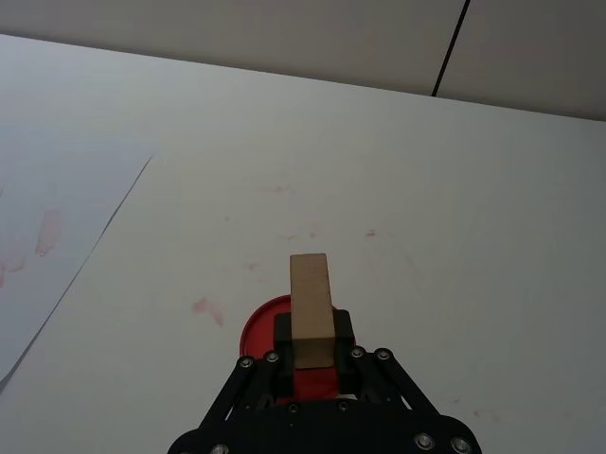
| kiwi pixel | Not in this picture |
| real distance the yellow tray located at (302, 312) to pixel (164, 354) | No yellow tray in this image |
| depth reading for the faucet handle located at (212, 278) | Can't see any faucet handle |
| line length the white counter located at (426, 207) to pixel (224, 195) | 167 millimetres |
